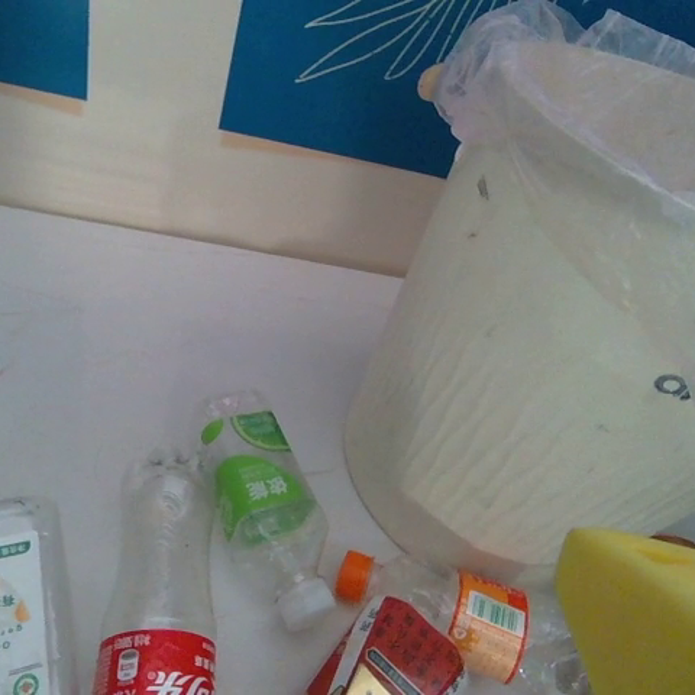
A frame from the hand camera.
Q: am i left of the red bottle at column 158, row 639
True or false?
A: False.
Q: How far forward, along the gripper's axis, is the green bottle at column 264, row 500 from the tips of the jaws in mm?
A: 210 mm.
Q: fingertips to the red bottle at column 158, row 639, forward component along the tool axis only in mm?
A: 123 mm.
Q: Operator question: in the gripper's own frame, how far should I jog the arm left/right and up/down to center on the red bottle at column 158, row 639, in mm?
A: 56 mm left, 183 mm down.
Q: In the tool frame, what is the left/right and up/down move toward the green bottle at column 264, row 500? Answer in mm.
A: 3 mm left, 169 mm down.
